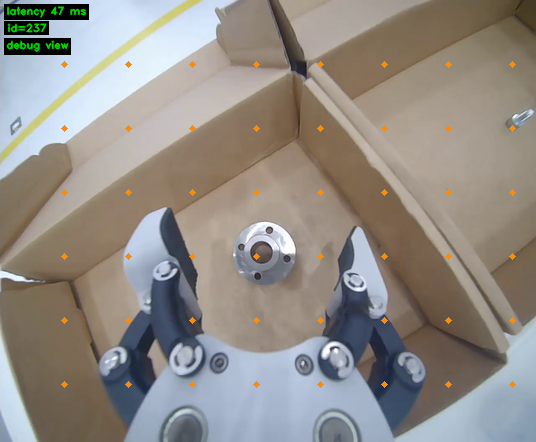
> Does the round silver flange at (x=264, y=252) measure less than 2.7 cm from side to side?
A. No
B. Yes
A
